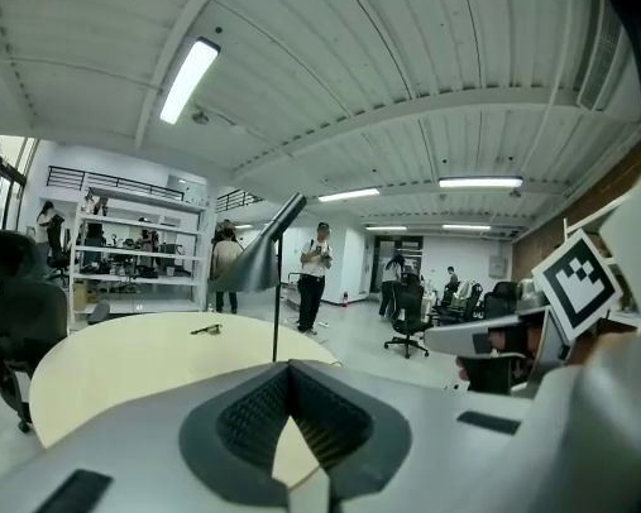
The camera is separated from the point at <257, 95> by 1.8 meters.
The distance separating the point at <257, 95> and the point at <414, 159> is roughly 2.6 meters.
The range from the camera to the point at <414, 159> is 3.0 meters.
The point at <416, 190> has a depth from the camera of 3.9 meters.
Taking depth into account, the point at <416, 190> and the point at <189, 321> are 4.4 meters apart.
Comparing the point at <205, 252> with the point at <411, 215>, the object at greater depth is the point at <411, 215>.
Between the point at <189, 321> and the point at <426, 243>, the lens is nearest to the point at <189, 321>.
